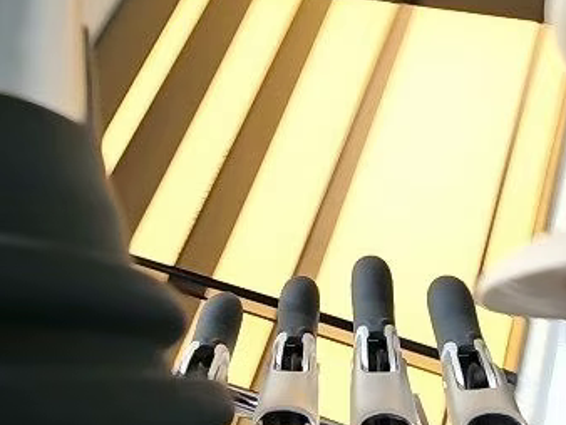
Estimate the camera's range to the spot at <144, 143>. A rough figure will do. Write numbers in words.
Ninety centimetres

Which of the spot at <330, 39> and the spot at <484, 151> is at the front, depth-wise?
The spot at <484, 151>

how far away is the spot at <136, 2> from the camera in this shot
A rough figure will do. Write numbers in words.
Ninety-eight centimetres

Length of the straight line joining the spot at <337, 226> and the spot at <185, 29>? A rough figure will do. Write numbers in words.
Fifty centimetres

